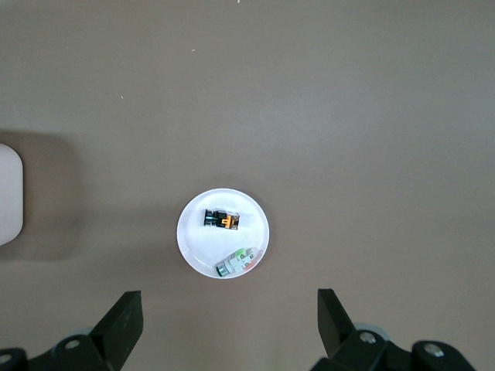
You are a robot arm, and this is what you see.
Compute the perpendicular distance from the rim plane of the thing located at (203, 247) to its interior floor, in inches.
about 0.5 in
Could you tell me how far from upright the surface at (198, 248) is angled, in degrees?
about 87 deg
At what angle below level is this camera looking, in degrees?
about 85 deg
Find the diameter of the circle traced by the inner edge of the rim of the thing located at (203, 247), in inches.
about 6.7 in
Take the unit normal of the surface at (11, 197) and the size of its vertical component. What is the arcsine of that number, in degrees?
about 10 deg
